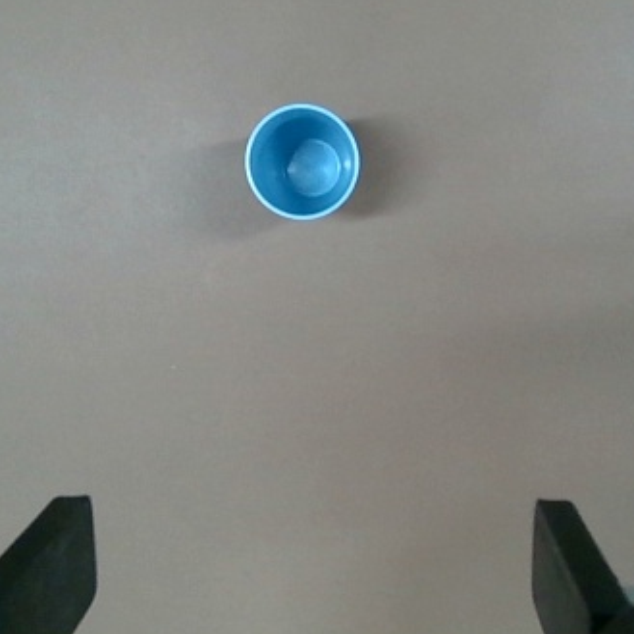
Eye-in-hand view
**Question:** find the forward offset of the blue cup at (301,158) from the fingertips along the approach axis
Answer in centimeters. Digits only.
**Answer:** 43.5

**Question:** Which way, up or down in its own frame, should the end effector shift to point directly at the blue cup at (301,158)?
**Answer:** up

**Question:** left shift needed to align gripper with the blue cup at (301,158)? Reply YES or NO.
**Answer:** YES

